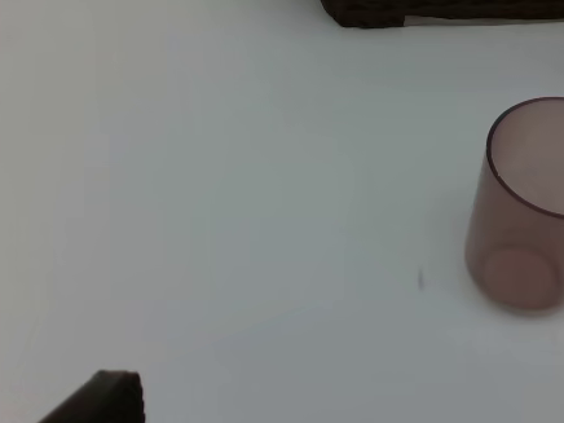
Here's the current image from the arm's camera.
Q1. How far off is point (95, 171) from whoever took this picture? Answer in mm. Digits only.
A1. 464

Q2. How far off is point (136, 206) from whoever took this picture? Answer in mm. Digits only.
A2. 449

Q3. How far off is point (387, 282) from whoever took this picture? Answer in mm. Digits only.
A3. 412

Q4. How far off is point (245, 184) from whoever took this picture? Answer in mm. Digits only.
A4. 454

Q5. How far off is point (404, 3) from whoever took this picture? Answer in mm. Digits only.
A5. 504

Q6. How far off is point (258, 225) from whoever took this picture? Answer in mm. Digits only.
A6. 437

